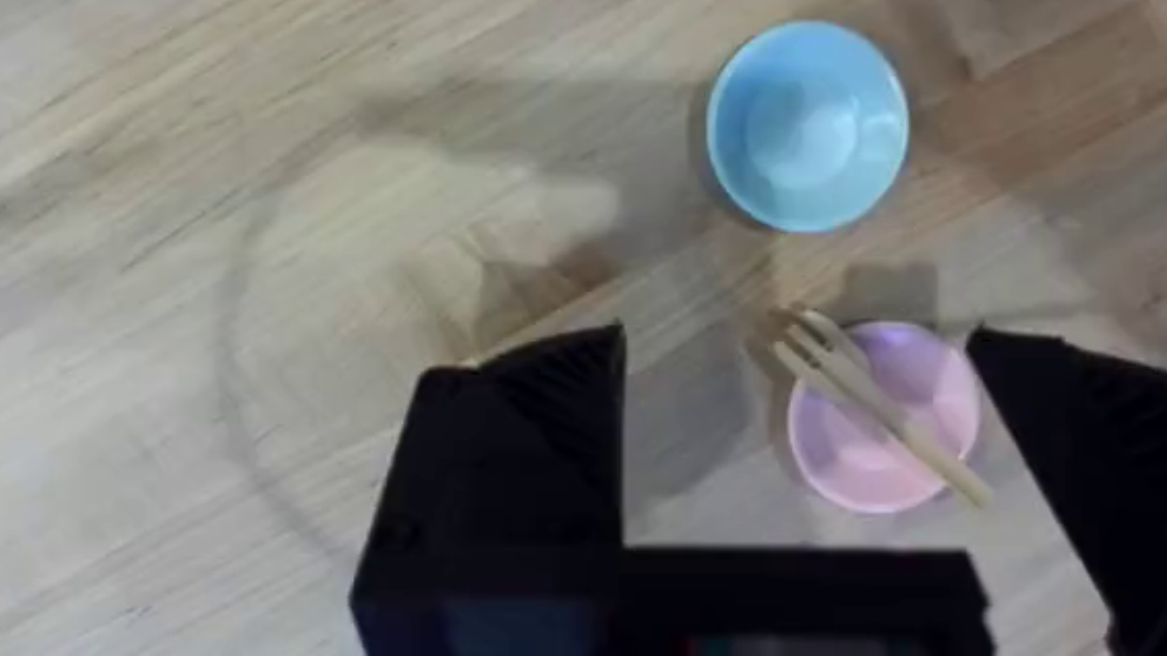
Operator: Next, the distance between the light blue plate @ (805, 125) and the wooden fork @ (880, 408). Tell me briefly.
Robot: That's roughly 117 millimetres.
Operator: I'm about to grab the light blue plate. How wide is it? Tell me briefly.
Robot: I'd estimate 80 millimetres.
Operator: How far back from the lens is the light blue plate? Tell me briefly.
Robot: I'd estimate 297 millimetres.
